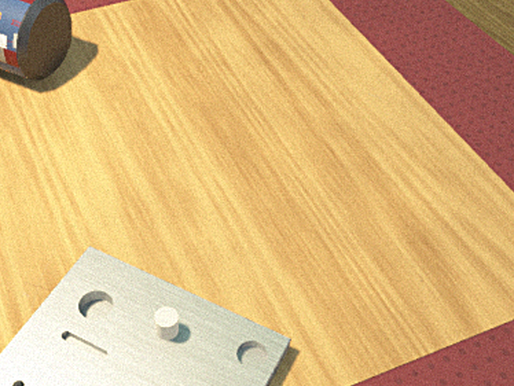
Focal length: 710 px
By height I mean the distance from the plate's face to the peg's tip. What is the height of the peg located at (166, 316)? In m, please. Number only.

0.011

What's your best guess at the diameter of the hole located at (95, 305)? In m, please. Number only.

0.016

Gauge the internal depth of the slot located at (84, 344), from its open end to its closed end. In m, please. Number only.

0.004

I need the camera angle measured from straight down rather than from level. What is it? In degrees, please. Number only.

43

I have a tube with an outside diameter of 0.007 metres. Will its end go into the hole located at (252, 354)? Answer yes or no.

yes

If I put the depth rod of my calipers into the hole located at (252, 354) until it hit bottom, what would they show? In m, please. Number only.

0.005

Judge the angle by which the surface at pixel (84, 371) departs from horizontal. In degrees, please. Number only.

0

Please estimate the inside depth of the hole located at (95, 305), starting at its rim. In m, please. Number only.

0.008

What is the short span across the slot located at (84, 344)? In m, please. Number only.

0.005

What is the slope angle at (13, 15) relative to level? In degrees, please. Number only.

34

